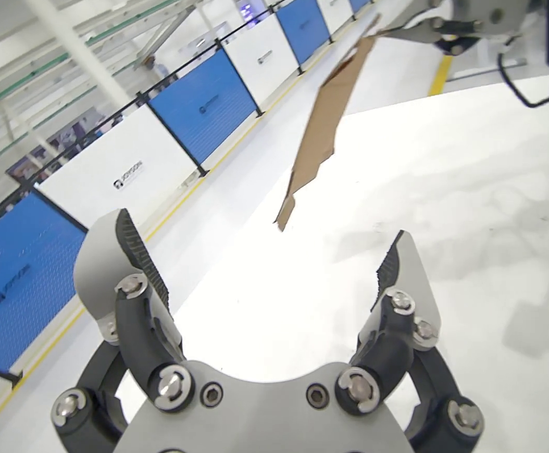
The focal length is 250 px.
Which of the barrier panels near 200,102 and the surface at 505,134 is the camera farther from?
1: the surface at 505,134 2: the barrier panels near 200,102
Answer: 2
depth of the surface at 57,367
1: 668 millimeters 2: 1098 millimeters 3: 2973 millimeters 4: 1807 millimeters
Answer: 4
Estimate how far the surface at 250,200 lies from the barrier panels near 200,102 in the physical scene.
1: 1062 millimeters 2: 3014 millimeters 3: 1789 millimeters
Answer: 3
Where along the depth axis is the surface at 455,268, counting from the camera?
1: 124 millimeters 2: 302 millimeters 3: 80 millimeters 4: 193 millimeters
Answer: 2
